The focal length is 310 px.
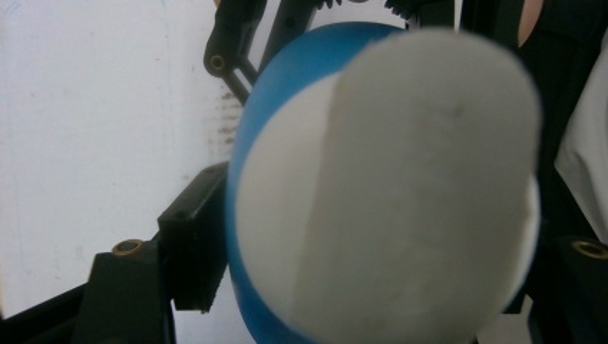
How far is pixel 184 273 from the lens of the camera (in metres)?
0.075

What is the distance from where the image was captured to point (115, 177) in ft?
1.076

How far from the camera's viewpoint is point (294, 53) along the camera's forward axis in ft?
0.272

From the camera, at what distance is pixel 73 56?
1.063 ft

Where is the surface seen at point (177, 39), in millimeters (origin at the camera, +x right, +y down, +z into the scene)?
(-131, -137, 318)

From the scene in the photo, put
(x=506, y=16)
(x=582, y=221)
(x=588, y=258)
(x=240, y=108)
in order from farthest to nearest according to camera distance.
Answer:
(x=582, y=221) > (x=240, y=108) > (x=506, y=16) > (x=588, y=258)

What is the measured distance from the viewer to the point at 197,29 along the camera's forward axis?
0.316 metres

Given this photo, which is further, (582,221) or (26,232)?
(582,221)

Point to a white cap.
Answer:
(402, 187)

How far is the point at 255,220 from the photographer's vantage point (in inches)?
2.92

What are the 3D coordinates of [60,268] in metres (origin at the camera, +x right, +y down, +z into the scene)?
(-0.266, 0.105, 0.337)

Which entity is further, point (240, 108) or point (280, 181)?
point (240, 108)

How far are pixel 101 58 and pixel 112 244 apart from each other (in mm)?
197

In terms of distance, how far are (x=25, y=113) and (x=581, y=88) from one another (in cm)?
64.6

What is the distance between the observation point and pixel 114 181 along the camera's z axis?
0.328 m

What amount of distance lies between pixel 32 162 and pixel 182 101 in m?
0.180

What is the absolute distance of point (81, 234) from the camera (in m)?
0.333

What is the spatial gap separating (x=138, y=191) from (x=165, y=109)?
0.298 feet
